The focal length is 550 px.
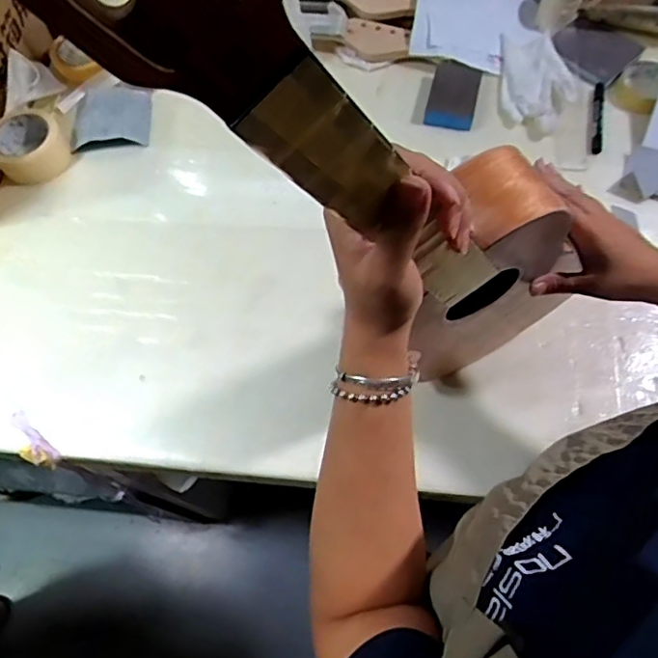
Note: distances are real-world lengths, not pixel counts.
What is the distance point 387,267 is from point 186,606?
1187 millimetres

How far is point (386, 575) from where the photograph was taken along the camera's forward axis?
1.117 feet

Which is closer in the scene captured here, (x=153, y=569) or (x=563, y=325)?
(x=563, y=325)

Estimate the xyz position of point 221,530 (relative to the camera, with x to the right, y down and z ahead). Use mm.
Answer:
(-245, 458, 1250)

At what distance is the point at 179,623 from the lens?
119.5 centimetres

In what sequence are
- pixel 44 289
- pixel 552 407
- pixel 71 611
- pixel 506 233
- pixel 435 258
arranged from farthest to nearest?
pixel 71 611 → pixel 44 289 → pixel 552 407 → pixel 506 233 → pixel 435 258

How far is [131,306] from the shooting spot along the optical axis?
0.715 m

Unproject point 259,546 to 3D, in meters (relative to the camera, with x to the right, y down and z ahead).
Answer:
(-0.155, 0.483, 1.220)

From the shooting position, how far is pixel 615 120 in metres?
0.734

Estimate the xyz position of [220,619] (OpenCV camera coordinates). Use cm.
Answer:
(-23.4, 62.6, 118.2)

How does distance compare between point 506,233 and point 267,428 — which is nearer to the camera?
point 506,233

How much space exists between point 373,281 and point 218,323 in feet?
1.390

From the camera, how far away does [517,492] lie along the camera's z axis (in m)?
0.301

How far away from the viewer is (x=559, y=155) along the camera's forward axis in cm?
71.8

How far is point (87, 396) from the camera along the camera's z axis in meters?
0.653

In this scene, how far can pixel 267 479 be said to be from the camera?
0.613 m

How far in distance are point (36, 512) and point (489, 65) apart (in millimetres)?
1330

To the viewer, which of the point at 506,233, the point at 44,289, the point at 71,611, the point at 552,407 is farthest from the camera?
the point at 71,611

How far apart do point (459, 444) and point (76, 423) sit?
0.440 meters

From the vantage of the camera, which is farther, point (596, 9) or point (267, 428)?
point (596, 9)

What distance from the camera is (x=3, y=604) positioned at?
120.6cm

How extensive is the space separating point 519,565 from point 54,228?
727 millimetres

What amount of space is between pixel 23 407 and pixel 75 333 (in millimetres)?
106
